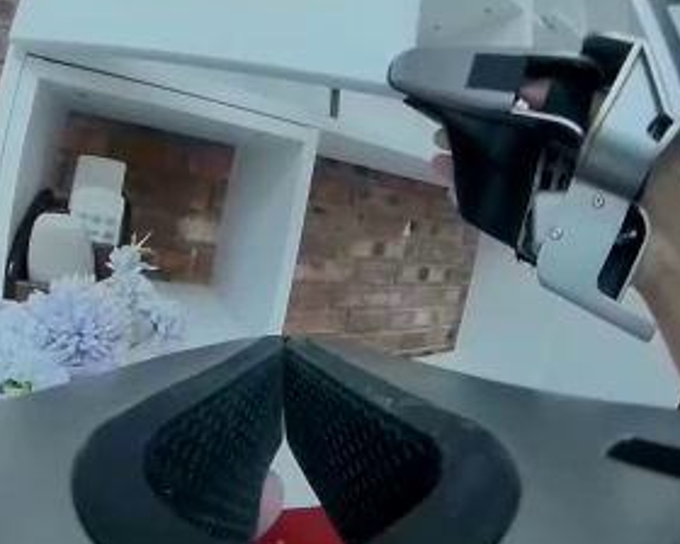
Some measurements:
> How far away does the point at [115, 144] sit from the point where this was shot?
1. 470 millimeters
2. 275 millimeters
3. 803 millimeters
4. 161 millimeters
1. 470 millimeters
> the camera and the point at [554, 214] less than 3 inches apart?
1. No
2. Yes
1. No
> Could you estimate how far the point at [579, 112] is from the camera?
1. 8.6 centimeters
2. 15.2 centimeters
2. 15.2 centimeters
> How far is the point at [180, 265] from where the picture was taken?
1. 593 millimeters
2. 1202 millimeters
1. 593 millimeters
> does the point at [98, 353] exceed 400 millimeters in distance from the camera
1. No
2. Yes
1. No
